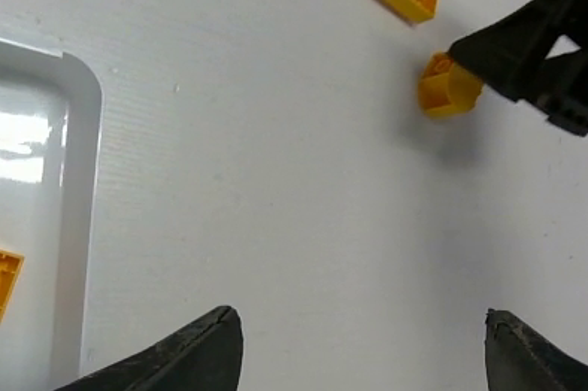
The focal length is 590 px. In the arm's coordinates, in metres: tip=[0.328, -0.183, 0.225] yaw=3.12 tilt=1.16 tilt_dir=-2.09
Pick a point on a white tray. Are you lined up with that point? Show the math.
White tray: at (8, 112)
Where the gripper would land, going straight down: (93, 306)
Gap right in the picture ≈ -0.030 m
Gap up in the picture ≈ 0.090 m
Picture right, in the arm's axes = (cos(yaw), sin(yaw)) = (cos(3.12), sin(3.12)) = (-1.000, 0.022)
Picture up, in the arm's axes = (-sin(yaw), cos(yaw)) = (-0.022, -1.000)
Move = gap right × picture right + gap up × picture up = -0.030 × (-1.000, 0.022) + 0.090 × (-0.022, -1.000) = (0.028, -0.091) m
Goal = tip + move = (0.328, -0.183) + (0.028, -0.091) = (0.356, -0.274) m
Distance to move = √(0.028² + (-0.091)²) = 0.095 m
Lined up (within 0.02 m)? 0.095 ≥ 0.02, so no
